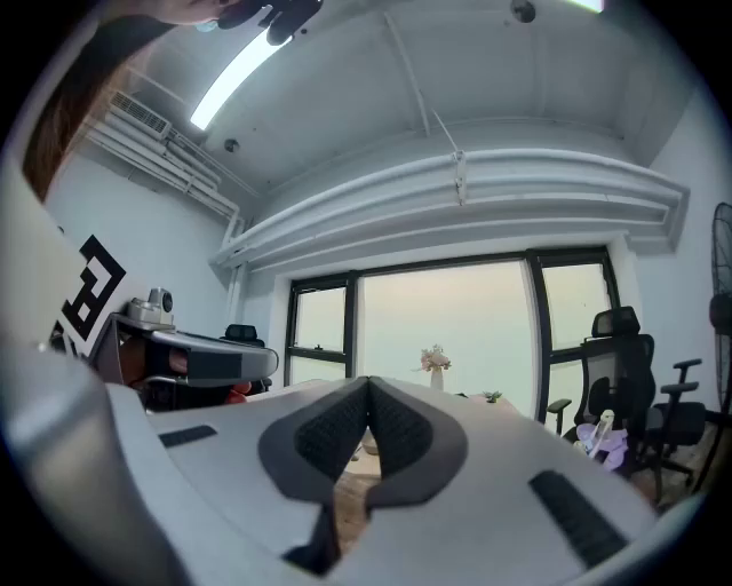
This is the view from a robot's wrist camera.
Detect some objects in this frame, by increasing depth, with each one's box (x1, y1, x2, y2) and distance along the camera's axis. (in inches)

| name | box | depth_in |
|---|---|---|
| white flower vase | [430, 367, 444, 391] | 35.8 |
| black office chair | [222, 324, 272, 396] | 65.6 |

